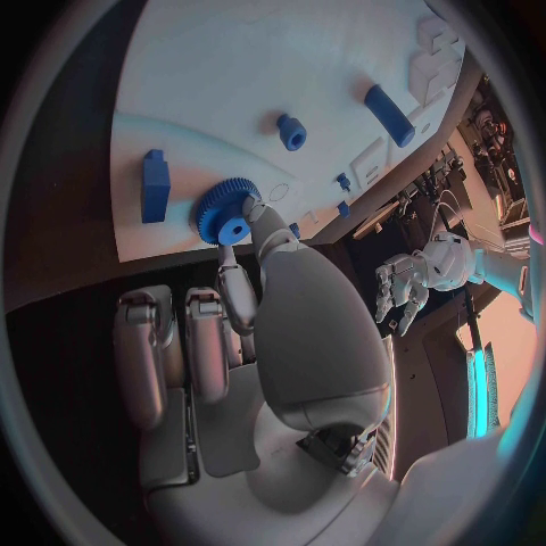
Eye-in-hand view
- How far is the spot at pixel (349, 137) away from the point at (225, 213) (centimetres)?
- 12.1 cm
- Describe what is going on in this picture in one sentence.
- A grey robotic hand is gripping a blue toothed part at a pale work surface with other blue pieces on it, while a second robotic hand is visible off to the right.
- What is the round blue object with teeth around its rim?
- A gear
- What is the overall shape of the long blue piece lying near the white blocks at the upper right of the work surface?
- It is shaped like a cylindrical rod.
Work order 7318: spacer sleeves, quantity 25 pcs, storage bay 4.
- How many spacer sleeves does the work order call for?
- The work order calls for 25 pcs of spacer sleeves.
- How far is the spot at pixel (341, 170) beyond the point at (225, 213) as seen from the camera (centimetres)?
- 5.1 cm
